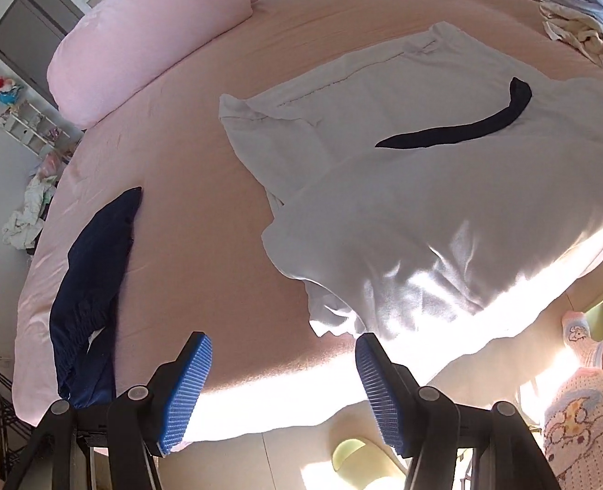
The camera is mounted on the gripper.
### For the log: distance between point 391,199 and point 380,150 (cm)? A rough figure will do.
~7 cm

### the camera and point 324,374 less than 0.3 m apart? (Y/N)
Y

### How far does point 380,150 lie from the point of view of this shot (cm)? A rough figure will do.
Around 20 cm.

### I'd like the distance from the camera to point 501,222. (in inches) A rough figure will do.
Depth: 5 in.

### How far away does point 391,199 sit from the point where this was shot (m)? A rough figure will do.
Approximately 0.15 m.

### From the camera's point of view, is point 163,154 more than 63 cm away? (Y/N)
N

